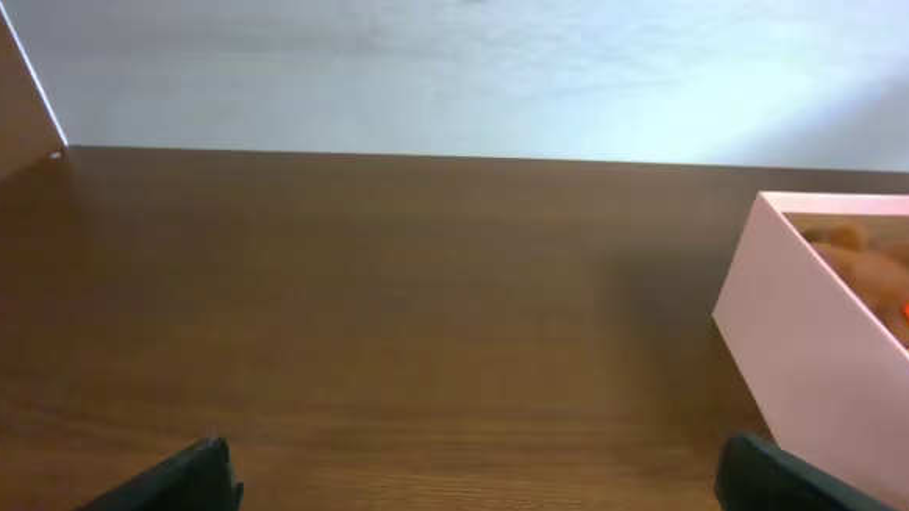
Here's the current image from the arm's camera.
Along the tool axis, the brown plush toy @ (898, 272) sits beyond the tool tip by 0.19 meters.
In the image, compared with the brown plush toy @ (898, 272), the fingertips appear lower.
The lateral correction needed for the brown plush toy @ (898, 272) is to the right.
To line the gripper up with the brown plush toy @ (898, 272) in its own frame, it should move 0.23 meters right and 0.05 meters down.
